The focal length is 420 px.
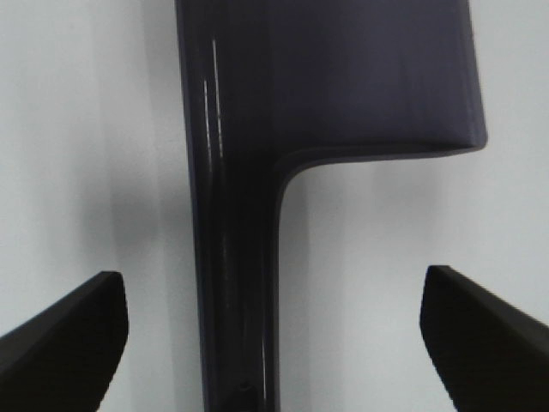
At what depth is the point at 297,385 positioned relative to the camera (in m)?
0.17

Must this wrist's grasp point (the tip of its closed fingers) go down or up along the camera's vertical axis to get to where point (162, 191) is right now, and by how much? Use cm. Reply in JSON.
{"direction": "up", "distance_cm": 3.0}

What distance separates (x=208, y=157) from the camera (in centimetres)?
14.7

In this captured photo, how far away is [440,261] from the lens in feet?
0.55

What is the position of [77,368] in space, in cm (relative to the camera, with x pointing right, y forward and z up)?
(-4.2, 9.3, -3.9)

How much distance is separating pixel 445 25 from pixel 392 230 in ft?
0.25

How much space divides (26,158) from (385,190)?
4.95 inches

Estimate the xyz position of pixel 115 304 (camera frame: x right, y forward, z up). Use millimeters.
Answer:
(-41, 112, -31)

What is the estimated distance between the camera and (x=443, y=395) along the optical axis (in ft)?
0.60

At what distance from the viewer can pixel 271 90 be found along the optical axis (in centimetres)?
14.6

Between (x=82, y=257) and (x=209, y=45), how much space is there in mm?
85

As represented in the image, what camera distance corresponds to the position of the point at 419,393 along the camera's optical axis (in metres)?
0.18

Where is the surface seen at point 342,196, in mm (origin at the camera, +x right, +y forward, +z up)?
(26, 158, -3)

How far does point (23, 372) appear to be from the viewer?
0.235ft

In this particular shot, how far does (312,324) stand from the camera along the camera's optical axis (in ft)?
0.55

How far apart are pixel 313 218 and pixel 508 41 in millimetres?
95

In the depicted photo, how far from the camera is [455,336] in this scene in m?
0.10

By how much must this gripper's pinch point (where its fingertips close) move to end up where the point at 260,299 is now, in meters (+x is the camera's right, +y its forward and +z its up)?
(-0.005, 0.038, -0.010)

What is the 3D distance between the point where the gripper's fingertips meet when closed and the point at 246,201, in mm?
42

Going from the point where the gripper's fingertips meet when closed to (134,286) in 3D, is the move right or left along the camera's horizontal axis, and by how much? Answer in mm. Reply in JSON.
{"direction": "left", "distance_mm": 50}

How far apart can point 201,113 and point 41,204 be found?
0.204 feet

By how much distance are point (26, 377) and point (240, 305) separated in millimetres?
91
